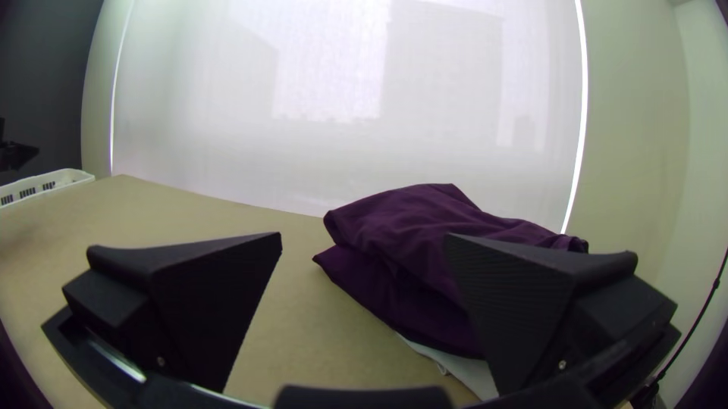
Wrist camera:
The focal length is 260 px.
Point (281, 114) sits deeper in the scene than the dark cloth seen at (409, 250), by 44.1 cm.
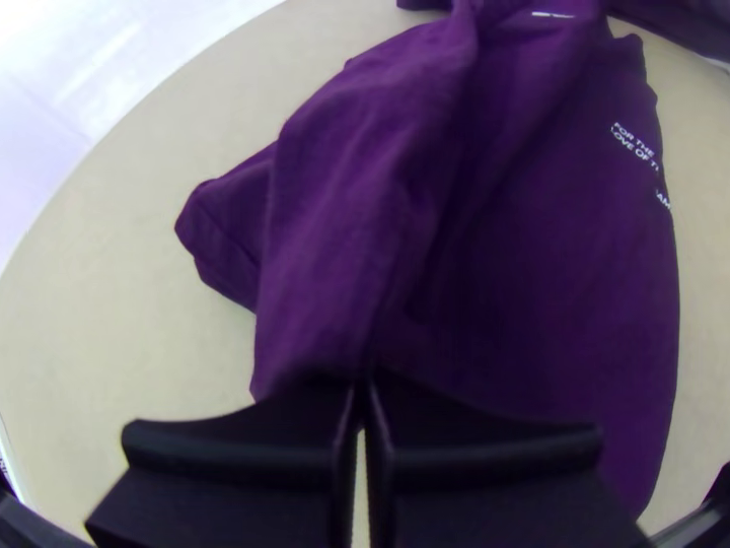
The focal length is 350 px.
Point (138, 268) sits deeper in the scene than the t-shirt seen at (525, 233), by 6.4 cm.
